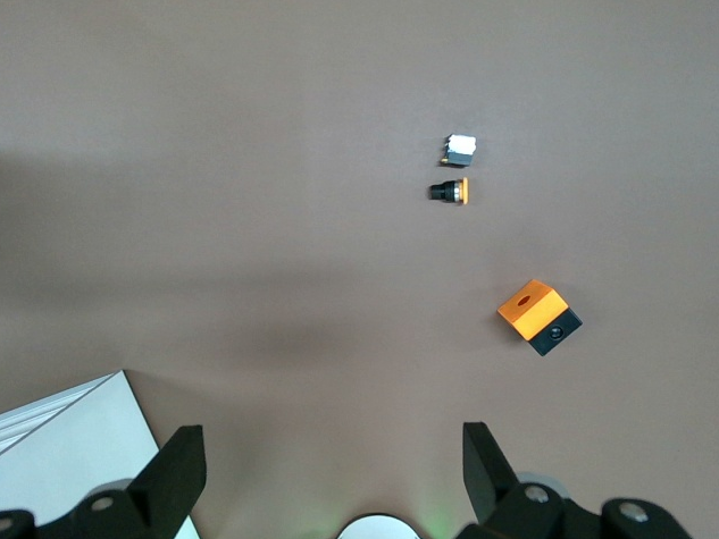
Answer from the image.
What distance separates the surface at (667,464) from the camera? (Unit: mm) 692
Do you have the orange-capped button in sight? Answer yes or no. yes
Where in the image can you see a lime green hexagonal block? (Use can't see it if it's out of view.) can't see it
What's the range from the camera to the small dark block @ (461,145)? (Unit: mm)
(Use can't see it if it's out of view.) 593
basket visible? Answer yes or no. no
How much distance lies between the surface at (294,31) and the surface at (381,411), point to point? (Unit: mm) 571
